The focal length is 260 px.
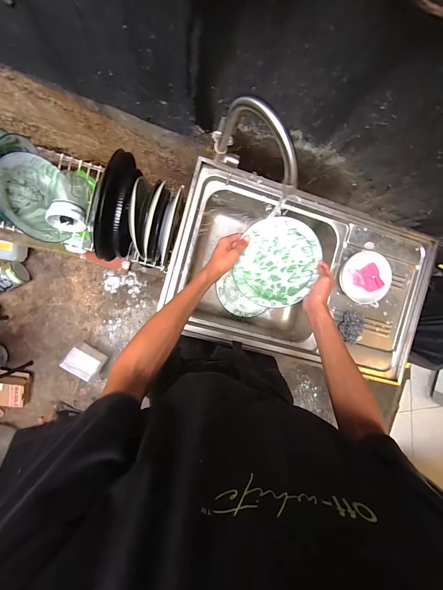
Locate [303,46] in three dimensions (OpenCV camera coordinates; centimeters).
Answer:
(12.6, -38.1, 39.9)

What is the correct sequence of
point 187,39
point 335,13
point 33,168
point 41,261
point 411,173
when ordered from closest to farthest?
point 335,13 < point 187,39 < point 411,173 < point 33,168 < point 41,261

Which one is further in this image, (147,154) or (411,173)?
(147,154)

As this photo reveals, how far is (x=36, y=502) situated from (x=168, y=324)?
263 mm

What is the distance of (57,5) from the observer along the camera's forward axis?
44.7cm

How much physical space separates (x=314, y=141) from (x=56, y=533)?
732mm

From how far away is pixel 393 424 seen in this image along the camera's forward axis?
5.254ft

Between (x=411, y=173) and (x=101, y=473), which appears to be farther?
(x=411, y=173)

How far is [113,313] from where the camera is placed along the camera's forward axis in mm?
1363

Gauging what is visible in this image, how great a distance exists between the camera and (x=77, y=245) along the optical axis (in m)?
0.740

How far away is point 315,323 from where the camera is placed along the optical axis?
56.1 cm

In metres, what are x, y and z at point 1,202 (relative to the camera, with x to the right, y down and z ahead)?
(-0.491, -0.206, 0.581)

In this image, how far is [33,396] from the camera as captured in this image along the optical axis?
1.342 metres

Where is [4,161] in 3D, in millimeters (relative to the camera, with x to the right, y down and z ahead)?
(-494, -304, 591)

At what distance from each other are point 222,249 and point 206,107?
32.1cm

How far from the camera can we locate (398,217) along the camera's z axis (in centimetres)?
83.5

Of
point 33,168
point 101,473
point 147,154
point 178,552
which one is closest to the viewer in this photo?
point 178,552

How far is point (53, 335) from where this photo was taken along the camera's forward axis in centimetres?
132.6

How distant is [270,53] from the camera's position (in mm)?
423

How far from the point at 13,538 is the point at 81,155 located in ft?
4.138

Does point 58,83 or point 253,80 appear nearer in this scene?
point 253,80

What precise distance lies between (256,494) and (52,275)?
4.706ft

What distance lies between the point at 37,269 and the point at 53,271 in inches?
2.86
